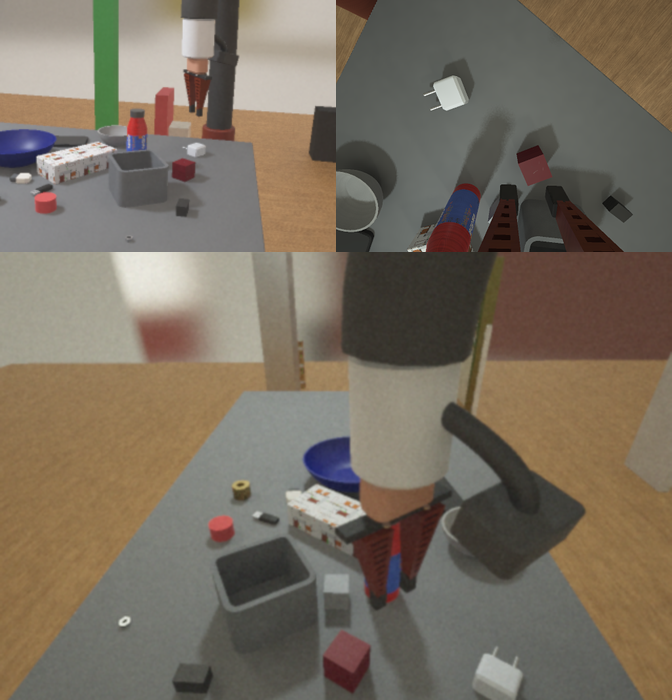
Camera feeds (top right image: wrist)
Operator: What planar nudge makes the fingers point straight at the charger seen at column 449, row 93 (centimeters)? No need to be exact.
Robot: left 8 cm, up 6 cm
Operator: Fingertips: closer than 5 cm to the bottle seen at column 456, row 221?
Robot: no
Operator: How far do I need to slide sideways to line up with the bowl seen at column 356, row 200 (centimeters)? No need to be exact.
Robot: left 24 cm
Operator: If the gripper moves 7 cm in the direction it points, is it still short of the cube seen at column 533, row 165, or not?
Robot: yes
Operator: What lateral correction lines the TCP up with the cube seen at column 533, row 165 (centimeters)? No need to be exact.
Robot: right 2 cm
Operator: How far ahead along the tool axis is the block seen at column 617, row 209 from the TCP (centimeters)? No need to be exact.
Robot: 10 cm
